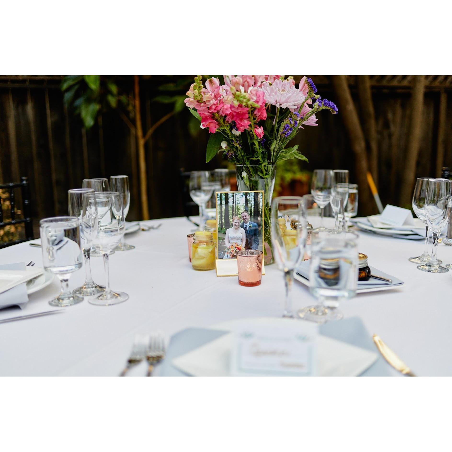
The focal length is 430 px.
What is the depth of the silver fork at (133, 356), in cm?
76.8
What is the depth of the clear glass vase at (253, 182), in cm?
133.7
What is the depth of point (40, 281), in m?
1.114
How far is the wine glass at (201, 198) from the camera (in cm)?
176.7
